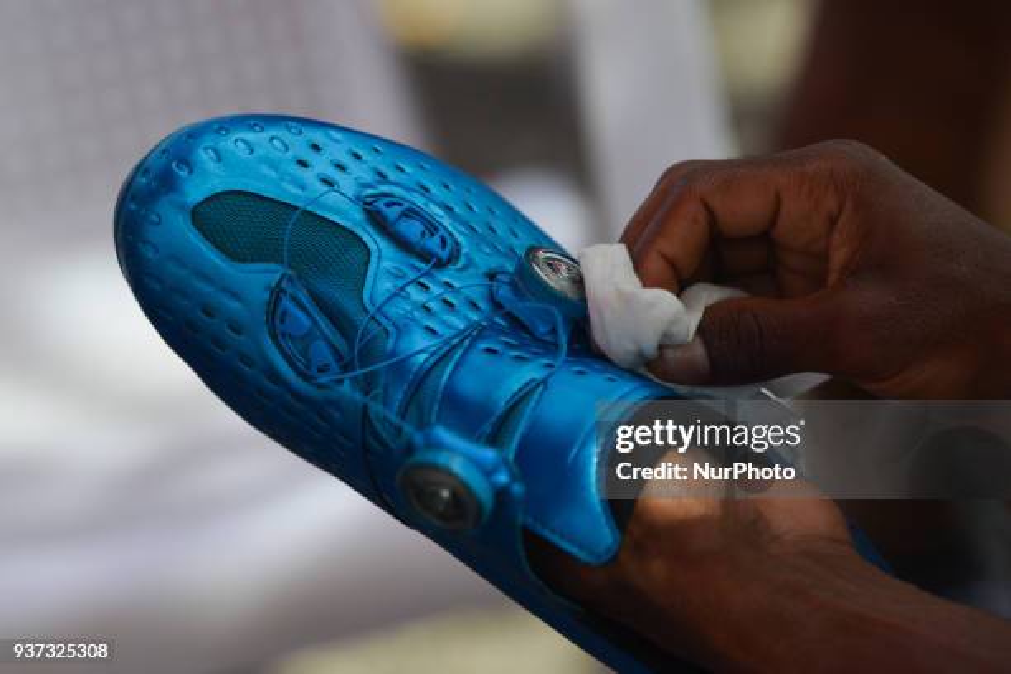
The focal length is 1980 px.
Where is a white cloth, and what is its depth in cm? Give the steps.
Position in the image: (640, 308)
Edges: (583, 281), (697, 327)
Size in pixels = sqrt((697 - 583)^2 + (327 - 281)^2) = 123 px
Actual size: about 3.6 cm
Distance = focal length * actual size / size in pixels = 1980 * 3.6 / 123 = 58.0 cm
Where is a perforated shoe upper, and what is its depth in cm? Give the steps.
Position in the image: (369, 309)
Edges: (141, 166), (617, 532)
Size in pixels = sqrt((617 - 141)^2 + (532 - 166)^2) = 600 px
Actual size: about 18.4 cm
Distance = focal length * actual size / size in pixels = 1980 * 18.4 / 600 = 60.7 cm
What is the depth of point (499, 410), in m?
0.574
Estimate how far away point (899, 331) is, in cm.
58.2
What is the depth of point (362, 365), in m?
0.600
